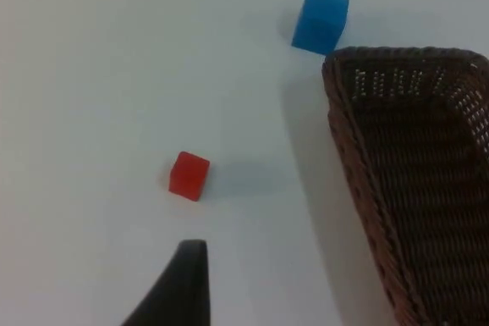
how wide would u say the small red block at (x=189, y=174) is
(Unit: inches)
Somewhere near 1.2 inches.
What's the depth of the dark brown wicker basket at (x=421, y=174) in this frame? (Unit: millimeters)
I'd estimate 509 millimeters.
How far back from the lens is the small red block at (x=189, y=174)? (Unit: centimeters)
Close to 44.8 centimeters.
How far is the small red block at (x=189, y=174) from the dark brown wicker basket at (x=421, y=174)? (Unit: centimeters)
approx 23.1 centimeters
